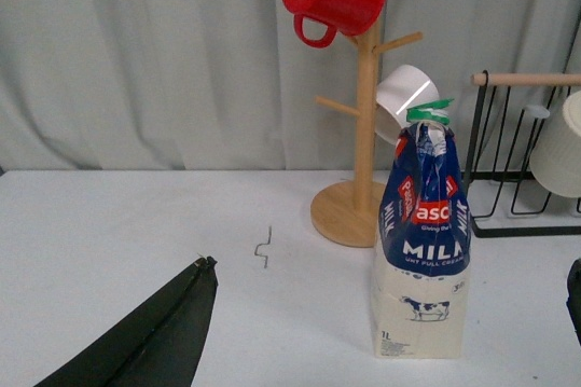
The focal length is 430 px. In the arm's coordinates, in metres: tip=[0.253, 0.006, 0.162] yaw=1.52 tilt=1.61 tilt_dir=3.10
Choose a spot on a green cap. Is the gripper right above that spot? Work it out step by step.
Green cap: pixel (434, 111)
Where the gripper would land: below the image
Offset right in the image ≈ 0.055 m
Offset up in the image ≈ 0.201 m
Image right, in the arm's axes = (cos(yaw), sin(yaw)) = (cos(1.52), sin(1.52)) = (0.051, 0.999)
Image up, in the arm's axes = (-sin(yaw), cos(yaw)) = (-0.999, 0.051)
Move = offset right × image right + offset up × image up = 0.055 × (0.051, 0.999) + 0.201 × (-0.999, 0.051) = (-0.198, 0.065) m
New position = tip + move = (0.253, 0.006) + (-0.198, 0.065) = (0.055, 0.071) m
Distance to move = √((-0.198)² + 0.065²) = 0.208 m
Lined up (within 0.02 m)? 0.208 ≥ 0.02, so no
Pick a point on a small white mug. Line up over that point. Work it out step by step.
Small white mug: pixel (407, 88)
Where the gripper would land: below the image
Offset right in the image ≈ 0.063 m
Offset up in the image ≈ 0.382 m
Image right, in the arm's axes = (cos(yaw), sin(yaw)) = (cos(1.52), sin(1.52)) = (0.051, 0.999)
Image up, in the arm's axes = (-sin(yaw), cos(yaw)) = (-0.999, 0.051)
Move = offset right × image right + offset up × image up = 0.063 × (0.051, 0.999) + 0.382 × (-0.999, 0.051) = (-0.378, 0.082) m
New position = tip + move = (0.253, 0.006) + (-0.378, 0.082) = (-0.125, 0.088) m
Distance to move = √((-0.378)² + 0.082²) = 0.387 m
Already lined up (within 0.02 m)? 0.387 ≥ 0.02, so no
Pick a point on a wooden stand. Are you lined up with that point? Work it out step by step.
Wooden stand: pixel (346, 207)
Where the gripper would land: below the image
Offset right in the image ≈ 0.001 m
Offset up in the image ≈ 0.370 m
Image right, in the arm's axes = (cos(yaw), sin(yaw)) = (cos(1.52), sin(1.52)) = (0.051, 0.999)
Image up, in the arm's axes = (-sin(yaw), cos(yaw)) = (-0.999, 0.051)
Move = offset right × image right + offset up × image up = 0.001 × (0.051, 0.999) + 0.370 × (-0.999, 0.051) = (-0.370, 0.020) m
New position = tip + move = (0.253, 0.006) + (-0.370, 0.020) = (-0.117, 0.026) m
Distance to move = √((-0.370)² + 0.020²) = 0.371 m
Lined up (within 0.02 m)? 0.371 ≥ 0.02, so no
